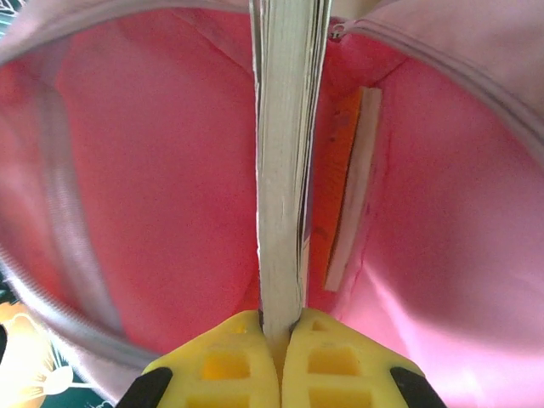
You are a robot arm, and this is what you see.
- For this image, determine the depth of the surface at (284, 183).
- 0.073 m
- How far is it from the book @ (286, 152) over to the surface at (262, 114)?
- 0.009 m
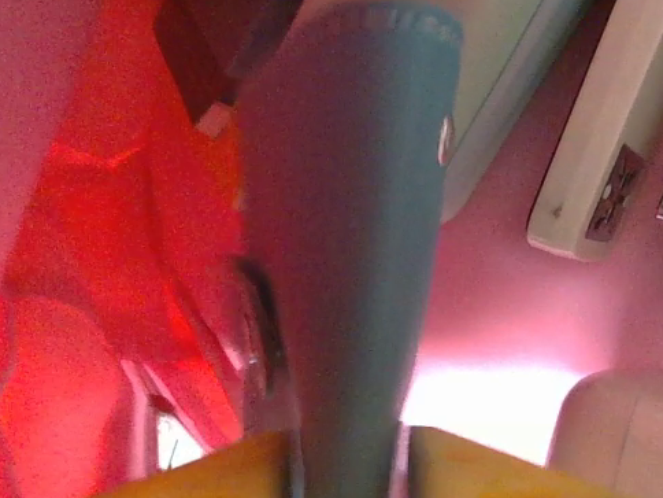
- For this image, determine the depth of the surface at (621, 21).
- 0.118 m
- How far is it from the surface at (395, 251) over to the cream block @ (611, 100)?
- 0.066 m
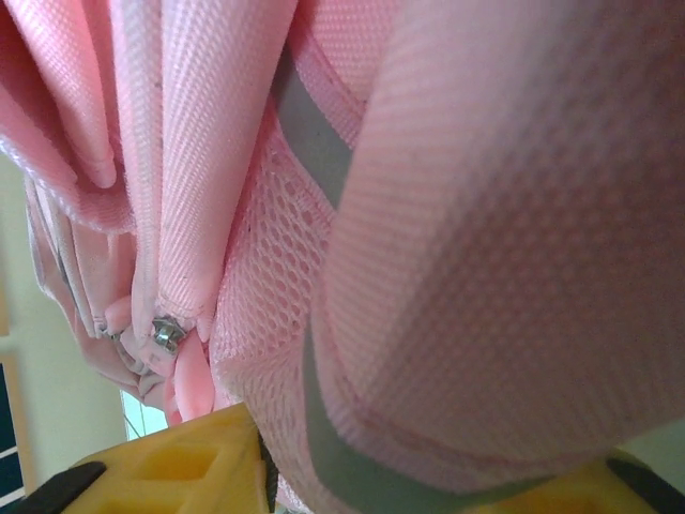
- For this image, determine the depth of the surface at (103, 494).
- 0.056 m
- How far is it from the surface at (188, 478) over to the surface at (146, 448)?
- 0.008 m
